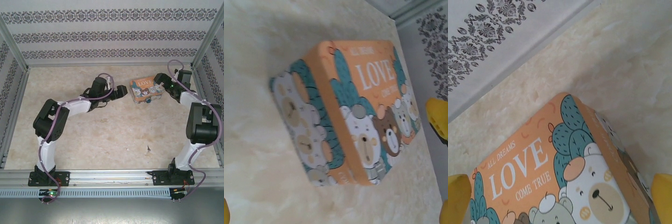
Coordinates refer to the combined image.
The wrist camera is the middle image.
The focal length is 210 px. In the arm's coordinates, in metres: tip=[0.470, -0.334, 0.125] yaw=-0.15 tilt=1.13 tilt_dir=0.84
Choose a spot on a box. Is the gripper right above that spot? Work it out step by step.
Box: pixel (347, 113)
Where the gripper would land: (227, 212)
Gap right in the picture ≈ 0.046 m
Gap up in the picture ≈ 0.075 m
Picture right, in the arm's axes = (cos(yaw), sin(yaw)) = (cos(-0.15), sin(-0.15)) = (0.989, -0.149)
Picture up, in the arm's axes = (-sin(yaw), cos(yaw)) = (0.149, 0.989)
Move = gap right × picture right + gap up × picture up = 0.046 × (0.989, -0.149) + 0.075 × (0.149, 0.989) = (0.057, 0.067) m
Goal = tip + move = (0.470, -0.334) + (0.057, 0.067) = (0.527, -0.267) m
Length of the move = √(0.057² + 0.067²) = 0.088 m
Lined up (within 0.02 m)? 0.088 ≥ 0.02, so no
